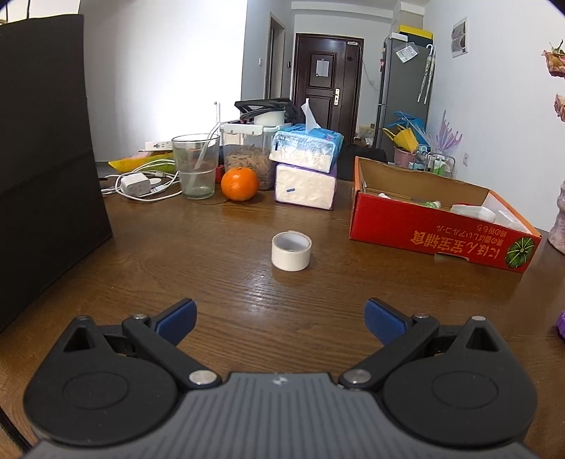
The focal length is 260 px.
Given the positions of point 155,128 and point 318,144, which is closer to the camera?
point 318,144

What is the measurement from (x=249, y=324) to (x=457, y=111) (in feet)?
7.544

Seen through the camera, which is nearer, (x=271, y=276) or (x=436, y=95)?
(x=271, y=276)

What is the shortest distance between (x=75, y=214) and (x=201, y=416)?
1.066 feet

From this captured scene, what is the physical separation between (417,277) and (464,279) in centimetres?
7.7

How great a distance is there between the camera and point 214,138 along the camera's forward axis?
40.4 centimetres

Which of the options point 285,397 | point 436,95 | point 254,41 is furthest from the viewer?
point 254,41

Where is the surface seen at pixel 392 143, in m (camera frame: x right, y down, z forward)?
(1.195, -0.991, 2.557)

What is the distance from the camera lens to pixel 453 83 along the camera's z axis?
1.637 metres

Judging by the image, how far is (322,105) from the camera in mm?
4153

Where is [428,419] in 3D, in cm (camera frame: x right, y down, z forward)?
(3.1, 3.9, 3.9)

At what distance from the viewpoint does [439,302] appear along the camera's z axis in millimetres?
249

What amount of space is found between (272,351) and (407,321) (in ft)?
0.431

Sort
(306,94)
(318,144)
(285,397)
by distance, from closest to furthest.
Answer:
(285,397)
(318,144)
(306,94)

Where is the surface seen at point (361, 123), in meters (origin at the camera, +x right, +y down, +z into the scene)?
(1.371, -1.935, 4.122)

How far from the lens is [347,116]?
13.579 feet

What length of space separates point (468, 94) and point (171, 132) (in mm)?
2984

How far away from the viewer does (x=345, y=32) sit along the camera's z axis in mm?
3375

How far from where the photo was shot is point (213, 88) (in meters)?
2.367

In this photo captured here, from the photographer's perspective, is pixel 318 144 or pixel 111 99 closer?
pixel 318 144

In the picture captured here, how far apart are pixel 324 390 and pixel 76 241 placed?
339mm

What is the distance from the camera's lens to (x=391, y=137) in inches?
96.15

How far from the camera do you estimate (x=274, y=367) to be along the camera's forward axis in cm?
18.4
